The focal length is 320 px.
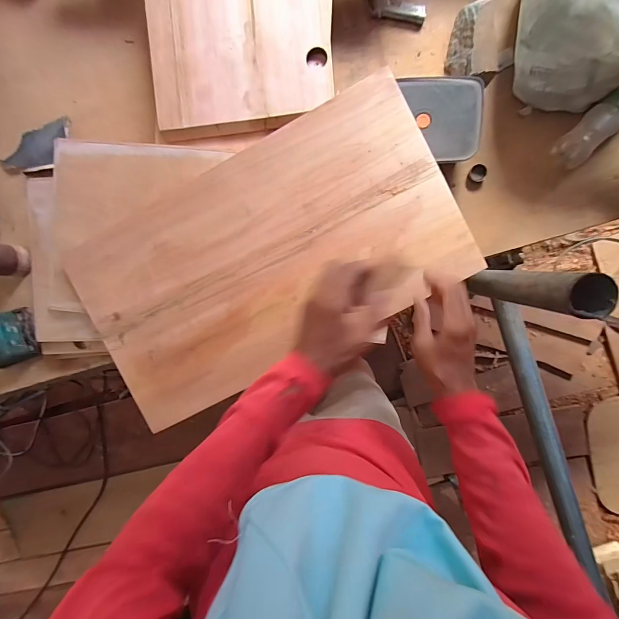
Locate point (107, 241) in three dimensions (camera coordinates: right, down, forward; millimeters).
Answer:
(-339, -114, 540)

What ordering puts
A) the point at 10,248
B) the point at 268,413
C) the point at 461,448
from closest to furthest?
the point at 268,413 < the point at 461,448 < the point at 10,248

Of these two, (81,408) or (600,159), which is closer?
(600,159)

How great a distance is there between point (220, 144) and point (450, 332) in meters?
0.475

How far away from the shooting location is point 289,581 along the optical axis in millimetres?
166

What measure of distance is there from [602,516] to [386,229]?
5.448 feet

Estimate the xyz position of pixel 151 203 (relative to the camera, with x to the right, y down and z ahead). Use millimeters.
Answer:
(-263, -176, 536)

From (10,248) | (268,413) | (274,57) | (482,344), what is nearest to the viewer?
(268,413)

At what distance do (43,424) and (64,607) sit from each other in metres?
1.805

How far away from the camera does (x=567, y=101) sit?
52.9cm

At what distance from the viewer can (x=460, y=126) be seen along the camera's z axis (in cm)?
53.5

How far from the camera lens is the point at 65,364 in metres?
0.658

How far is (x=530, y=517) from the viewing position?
339 mm

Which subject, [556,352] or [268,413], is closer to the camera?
[268,413]

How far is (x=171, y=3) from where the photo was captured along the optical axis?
1.731 ft

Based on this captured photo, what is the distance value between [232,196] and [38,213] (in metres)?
0.378

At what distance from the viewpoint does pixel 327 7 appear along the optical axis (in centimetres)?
51.7

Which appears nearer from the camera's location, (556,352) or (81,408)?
(556,352)

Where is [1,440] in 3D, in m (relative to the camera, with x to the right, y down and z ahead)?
(-1.528, 0.651, 1.596)

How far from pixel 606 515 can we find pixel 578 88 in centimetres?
164.0

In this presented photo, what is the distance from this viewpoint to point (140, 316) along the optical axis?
21.65 inches

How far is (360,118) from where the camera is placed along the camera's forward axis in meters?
0.493

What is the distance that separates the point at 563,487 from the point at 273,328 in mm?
720
